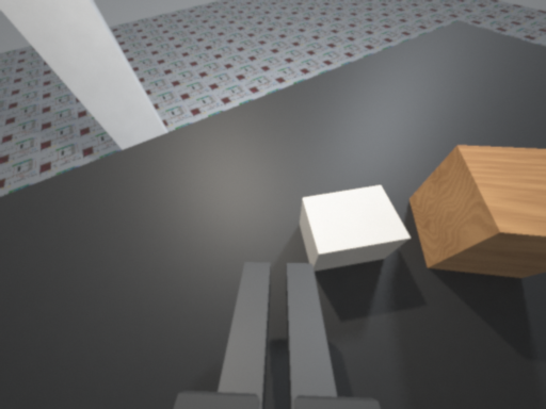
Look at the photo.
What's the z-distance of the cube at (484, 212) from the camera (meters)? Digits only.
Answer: 0.105
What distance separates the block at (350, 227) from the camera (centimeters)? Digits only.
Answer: 12.4
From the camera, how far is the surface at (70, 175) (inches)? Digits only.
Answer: 8.3
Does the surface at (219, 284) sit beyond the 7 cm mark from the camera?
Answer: yes
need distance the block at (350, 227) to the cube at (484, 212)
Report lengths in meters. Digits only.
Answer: 0.064
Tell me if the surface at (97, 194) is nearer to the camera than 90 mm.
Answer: no
